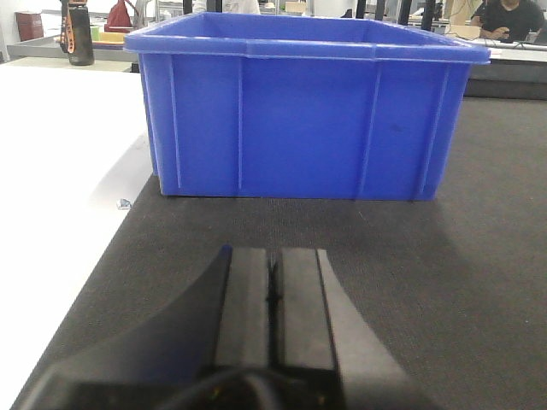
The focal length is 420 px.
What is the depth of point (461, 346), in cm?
28.6
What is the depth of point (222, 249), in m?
0.110
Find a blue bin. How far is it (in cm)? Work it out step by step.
Location: (268, 106)
Edge pixels: (145, 103), (458, 109)
Apparent size = √((458 - 145)² + (109 - 103)²) = 313 px
Physical size ≈ 32.4 cm
Distance from the camera = focal length · physical size / apparent size = 420 · 32.4 / 313 = 43.5 cm
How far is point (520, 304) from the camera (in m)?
0.328
